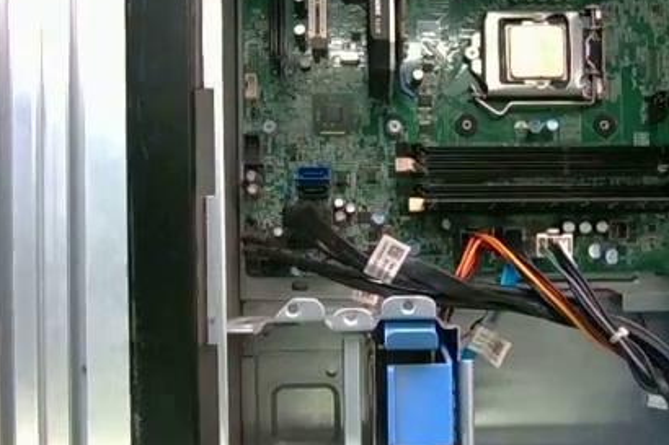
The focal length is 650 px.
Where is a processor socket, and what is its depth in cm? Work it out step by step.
Position in the image: (531, 54)
Endpoints: (467, 59), (603, 54)
Size in the image = sqrt((603 - 467)^2 + (59 - 54)^2) = 136 px
Physical size ≈ 7.4 cm
Distance from the camera = focal length * physical size / size in the image = 650 * 7.4 / 136 = 35.4 cm
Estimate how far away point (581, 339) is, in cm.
36.7
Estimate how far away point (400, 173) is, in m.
0.340
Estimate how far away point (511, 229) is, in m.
0.324
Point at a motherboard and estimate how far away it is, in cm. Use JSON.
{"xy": [465, 66], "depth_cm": 34.7}
